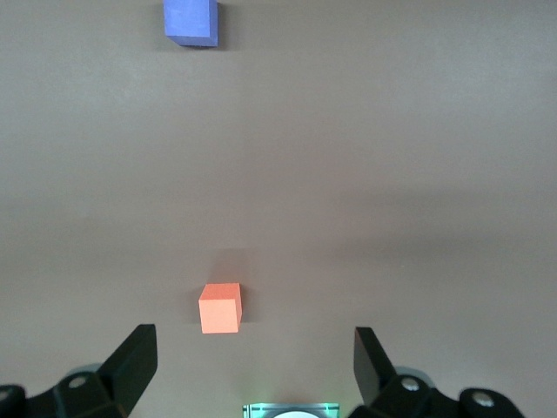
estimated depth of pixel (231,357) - 65.0 cm
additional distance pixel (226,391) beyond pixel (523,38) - 16.8 cm
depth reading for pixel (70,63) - 50.7 cm
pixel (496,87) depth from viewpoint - 52.1 cm
